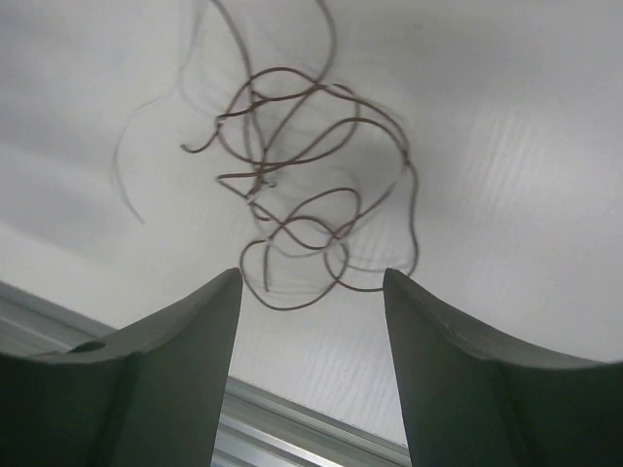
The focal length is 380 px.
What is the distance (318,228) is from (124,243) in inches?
6.04

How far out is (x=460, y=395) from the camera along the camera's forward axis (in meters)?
0.07

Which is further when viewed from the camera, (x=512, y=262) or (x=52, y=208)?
(x=52, y=208)

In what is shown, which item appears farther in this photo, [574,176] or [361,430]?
[361,430]

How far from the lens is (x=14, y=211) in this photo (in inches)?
11.86

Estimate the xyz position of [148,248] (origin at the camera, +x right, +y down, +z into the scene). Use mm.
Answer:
(-127, 10, 278)

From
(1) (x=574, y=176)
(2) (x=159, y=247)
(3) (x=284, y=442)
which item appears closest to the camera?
(1) (x=574, y=176)

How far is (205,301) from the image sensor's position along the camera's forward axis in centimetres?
10.6

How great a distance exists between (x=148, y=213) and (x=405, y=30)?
0.20 metres

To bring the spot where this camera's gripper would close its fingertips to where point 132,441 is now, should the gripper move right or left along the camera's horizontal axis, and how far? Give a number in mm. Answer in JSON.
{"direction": "left", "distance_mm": 32}

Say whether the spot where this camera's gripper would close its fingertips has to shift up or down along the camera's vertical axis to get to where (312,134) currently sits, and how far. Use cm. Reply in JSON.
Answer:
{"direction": "up", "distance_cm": 7.7}

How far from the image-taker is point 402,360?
0.12 metres

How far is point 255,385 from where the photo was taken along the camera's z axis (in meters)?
0.29

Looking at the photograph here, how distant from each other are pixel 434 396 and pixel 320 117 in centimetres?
17.4

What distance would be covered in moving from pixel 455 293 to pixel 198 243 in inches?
6.86

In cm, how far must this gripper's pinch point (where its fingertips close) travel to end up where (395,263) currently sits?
9.8

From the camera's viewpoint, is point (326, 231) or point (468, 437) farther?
point (326, 231)

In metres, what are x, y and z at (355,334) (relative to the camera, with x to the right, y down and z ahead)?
(0.025, 0.067, 0.255)

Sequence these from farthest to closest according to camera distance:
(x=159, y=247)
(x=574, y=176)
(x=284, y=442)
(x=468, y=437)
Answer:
(x=284, y=442) > (x=159, y=247) > (x=574, y=176) > (x=468, y=437)

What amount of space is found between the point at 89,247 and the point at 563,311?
0.33 meters

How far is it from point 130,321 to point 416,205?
24.2 centimetres

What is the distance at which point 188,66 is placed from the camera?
23.5cm

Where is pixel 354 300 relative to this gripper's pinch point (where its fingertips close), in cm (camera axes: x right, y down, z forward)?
(2.5, 2.5, 9.9)

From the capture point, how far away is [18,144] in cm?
28.2

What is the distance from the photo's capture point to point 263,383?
0.943 feet

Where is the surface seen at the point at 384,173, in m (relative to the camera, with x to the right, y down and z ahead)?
(0.039, -0.036, 0.222)

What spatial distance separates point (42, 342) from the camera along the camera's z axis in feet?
1.10
